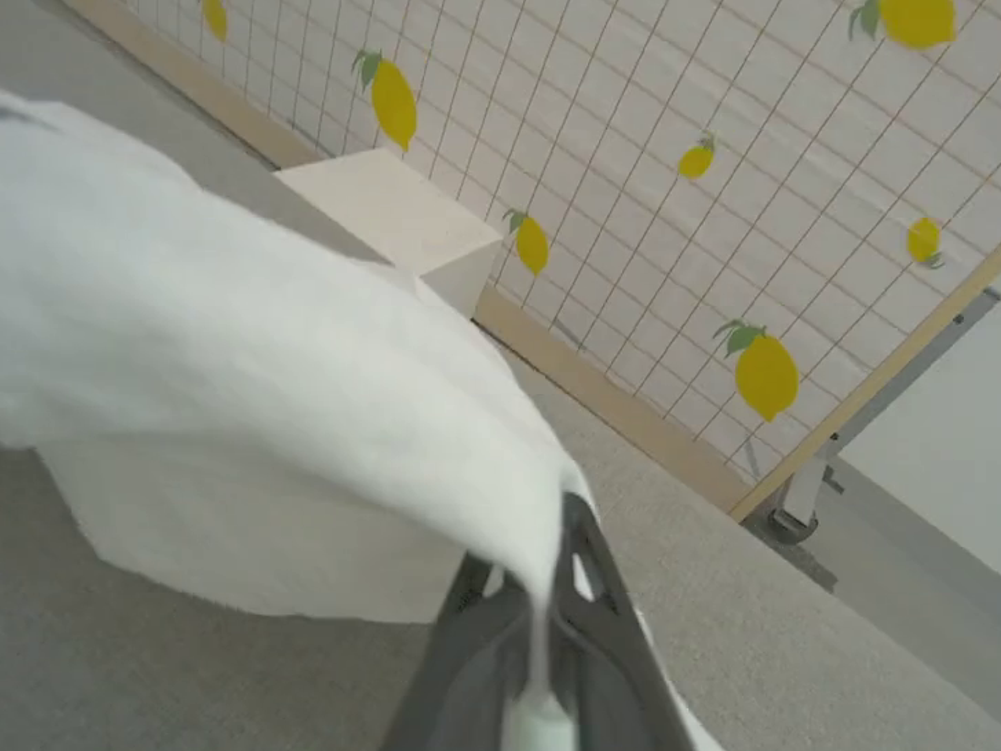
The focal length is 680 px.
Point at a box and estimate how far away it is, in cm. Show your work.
Position in the image: (402, 214)
Opposite edges: (329, 160), (486, 278)
Apparent size = √((486 - 329)² + (278 - 160)²) = 196 px
Real size ≈ 25.0 cm
Depth = focal length × real size / apparent size = 680 × 25.0 / 196 = 86.7 cm
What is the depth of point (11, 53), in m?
0.38
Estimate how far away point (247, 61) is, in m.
1.00
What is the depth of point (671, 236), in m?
0.78
